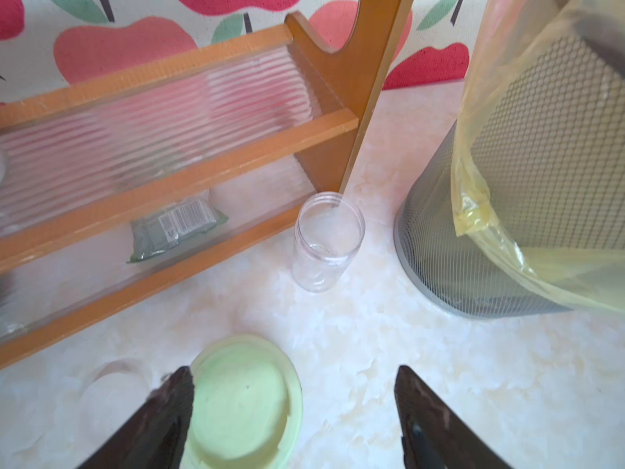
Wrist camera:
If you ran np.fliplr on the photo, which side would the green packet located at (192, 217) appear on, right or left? right
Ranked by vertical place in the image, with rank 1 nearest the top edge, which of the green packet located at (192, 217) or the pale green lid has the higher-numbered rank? the pale green lid
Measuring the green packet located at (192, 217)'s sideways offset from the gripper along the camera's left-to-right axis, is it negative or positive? negative
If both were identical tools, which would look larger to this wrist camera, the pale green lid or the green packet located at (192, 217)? the pale green lid
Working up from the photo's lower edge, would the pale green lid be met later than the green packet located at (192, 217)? no
